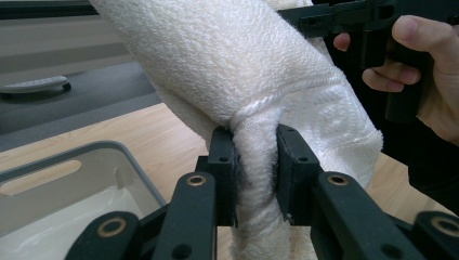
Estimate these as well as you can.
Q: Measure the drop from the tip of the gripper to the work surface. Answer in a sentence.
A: I'd estimate 0.233 metres.
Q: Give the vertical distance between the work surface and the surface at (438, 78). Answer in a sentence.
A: It's 0.248 metres up.
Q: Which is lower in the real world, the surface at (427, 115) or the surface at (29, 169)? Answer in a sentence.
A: It's the surface at (29, 169).
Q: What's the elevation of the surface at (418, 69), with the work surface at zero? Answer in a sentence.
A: Its height is 0.250 metres.
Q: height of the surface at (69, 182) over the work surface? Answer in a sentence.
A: Its height is 0.040 metres.
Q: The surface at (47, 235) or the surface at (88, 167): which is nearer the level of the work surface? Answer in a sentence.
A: The surface at (47, 235) is lower.
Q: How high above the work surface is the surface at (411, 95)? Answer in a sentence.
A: It's 0.226 metres up.
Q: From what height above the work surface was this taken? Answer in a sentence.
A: The camera is at 0.304 metres.
